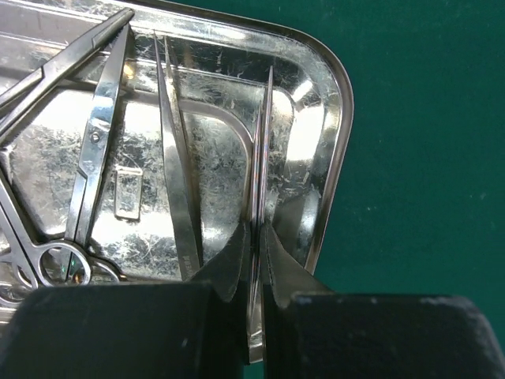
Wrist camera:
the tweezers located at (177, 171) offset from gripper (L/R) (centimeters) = left: 3.5
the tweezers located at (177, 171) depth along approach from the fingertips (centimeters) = 1.6
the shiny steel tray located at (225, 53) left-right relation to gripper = left
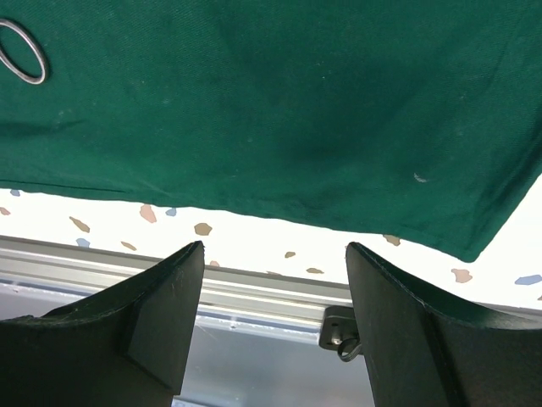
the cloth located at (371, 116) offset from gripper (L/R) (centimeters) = right: 4.3
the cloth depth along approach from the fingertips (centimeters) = 4.4
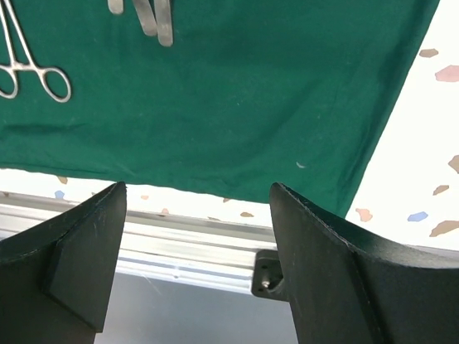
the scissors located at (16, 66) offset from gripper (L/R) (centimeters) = left: 14.1
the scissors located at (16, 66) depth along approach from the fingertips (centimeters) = 12.7
